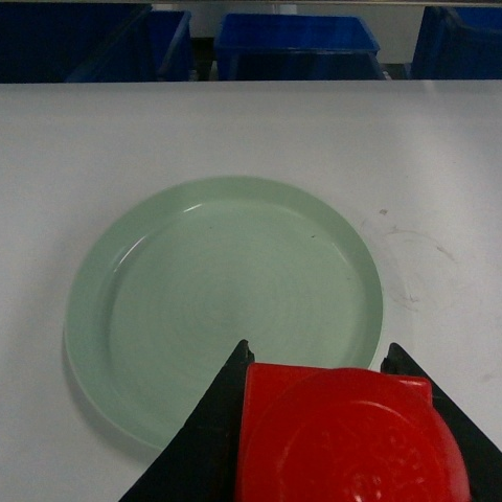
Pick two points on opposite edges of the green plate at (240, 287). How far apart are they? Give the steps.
Real size ≈ 18.4 cm
Edge pixels: (68, 356), (361, 240)
Size in the image = sqrt((361 - 68)^2 + (356 - 240)^2) = 315 px
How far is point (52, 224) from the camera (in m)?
0.30
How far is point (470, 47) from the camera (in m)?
0.63
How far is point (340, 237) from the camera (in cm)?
28.4
